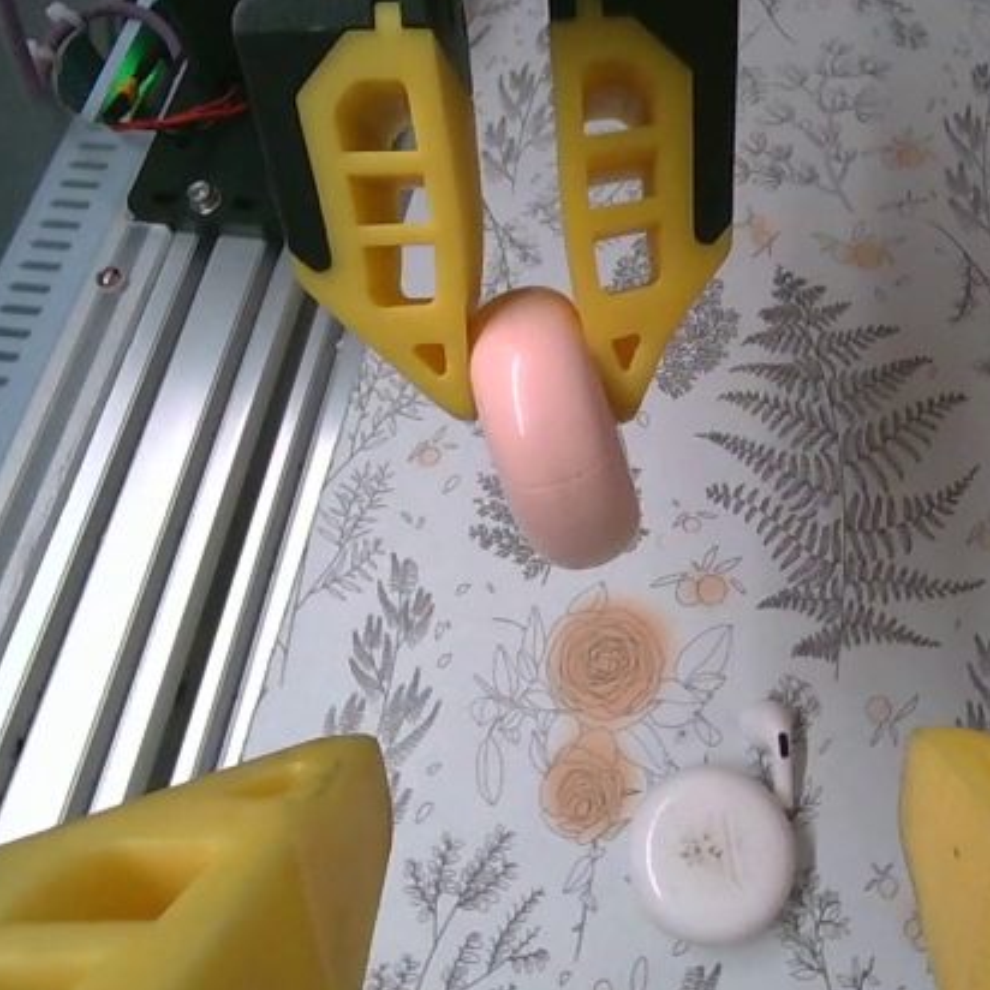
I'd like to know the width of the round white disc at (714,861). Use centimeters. roughly 4.7 cm
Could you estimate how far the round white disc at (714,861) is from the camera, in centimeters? roughly 26.6 cm
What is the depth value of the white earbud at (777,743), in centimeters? roughly 28.9 cm
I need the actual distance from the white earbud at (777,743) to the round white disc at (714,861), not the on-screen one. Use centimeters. roughly 4.0 cm
